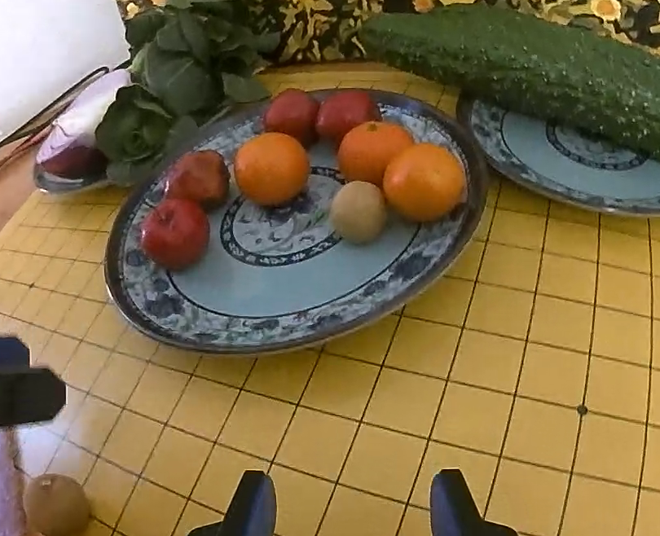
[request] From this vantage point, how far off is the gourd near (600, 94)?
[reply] About 7.5 inches.
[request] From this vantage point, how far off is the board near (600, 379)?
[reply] About 5.9 inches.
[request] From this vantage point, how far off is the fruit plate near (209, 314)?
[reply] About 7.8 inches.
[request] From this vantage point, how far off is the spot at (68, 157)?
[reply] About 10.6 inches.
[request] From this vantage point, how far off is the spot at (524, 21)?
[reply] About 9.3 inches.
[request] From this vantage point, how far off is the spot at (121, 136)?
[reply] About 10.5 inches.
